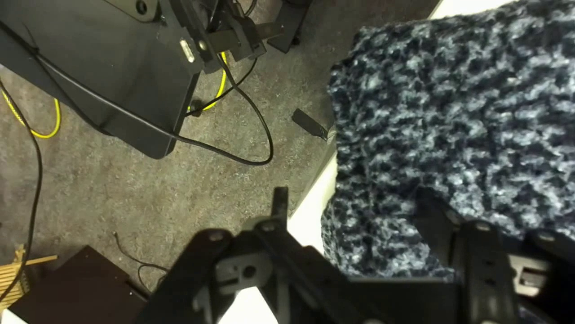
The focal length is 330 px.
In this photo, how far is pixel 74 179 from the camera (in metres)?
1.776

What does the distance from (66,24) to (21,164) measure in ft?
6.685

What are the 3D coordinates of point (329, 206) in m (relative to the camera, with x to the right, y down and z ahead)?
(0.031, 0.034, 0.258)

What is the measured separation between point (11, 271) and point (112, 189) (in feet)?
3.790

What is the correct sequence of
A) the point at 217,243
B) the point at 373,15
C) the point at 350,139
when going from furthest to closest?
the point at 373,15 → the point at 350,139 → the point at 217,243

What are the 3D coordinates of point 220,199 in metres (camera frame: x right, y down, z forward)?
(-0.313, 0.163, 1.500)

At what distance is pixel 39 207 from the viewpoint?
1.972 m

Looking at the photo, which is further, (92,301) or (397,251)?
(92,301)

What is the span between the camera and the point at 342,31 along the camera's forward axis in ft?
3.481

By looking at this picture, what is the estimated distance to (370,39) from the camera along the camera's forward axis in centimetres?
18.5

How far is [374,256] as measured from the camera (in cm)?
19.4

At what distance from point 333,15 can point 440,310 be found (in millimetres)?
1096

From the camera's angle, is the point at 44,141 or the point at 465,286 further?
the point at 44,141

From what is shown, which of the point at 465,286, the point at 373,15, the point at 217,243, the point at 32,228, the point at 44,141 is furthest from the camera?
the point at 32,228

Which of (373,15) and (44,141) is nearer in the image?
(373,15)

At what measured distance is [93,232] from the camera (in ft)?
6.306

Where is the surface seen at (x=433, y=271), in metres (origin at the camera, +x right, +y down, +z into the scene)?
(0.077, 0.058, 0.177)

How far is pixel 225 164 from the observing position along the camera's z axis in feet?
4.633

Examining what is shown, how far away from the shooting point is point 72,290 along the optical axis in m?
1.825

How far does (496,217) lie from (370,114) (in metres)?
0.081

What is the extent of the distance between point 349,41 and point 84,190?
5.209 ft

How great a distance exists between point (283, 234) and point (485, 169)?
11.1cm

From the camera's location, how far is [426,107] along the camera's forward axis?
6.59 inches
